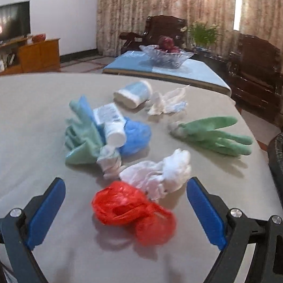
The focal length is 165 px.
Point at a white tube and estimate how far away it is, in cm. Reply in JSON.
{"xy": [116, 133], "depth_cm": 21.3}
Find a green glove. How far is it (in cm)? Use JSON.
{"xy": [210, 132], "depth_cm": 24.5}
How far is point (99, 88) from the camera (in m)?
0.473
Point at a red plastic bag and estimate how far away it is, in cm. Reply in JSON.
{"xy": [132, 212], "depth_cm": 13.8}
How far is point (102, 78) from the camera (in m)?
0.553
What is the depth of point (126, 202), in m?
0.141
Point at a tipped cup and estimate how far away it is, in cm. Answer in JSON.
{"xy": [132, 93], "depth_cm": 36.7}
